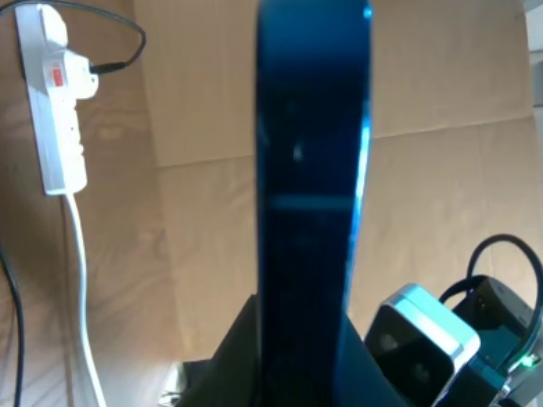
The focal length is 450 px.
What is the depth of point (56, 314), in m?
0.474
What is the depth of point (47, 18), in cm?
47.6
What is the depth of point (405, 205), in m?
0.920
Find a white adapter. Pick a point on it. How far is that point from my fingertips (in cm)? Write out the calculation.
Where the fingertips would meet: pixel (292, 320), depth: about 9.5 cm
White adapter: pixel (61, 82), depth: about 45.8 cm
Ahead = object depth - fingertip depth = 45.8 - 9.5 = 36.3 cm
Right of the fingertips: about -24.0 cm
Down from the fingertips: about -11.5 cm
Straight-line distance = sqrt(ahead^2 + right^2 + down^2) = sqrt(36.3^2 + (-24.0)^2 + (-11.5)^2) = 45.0 cm
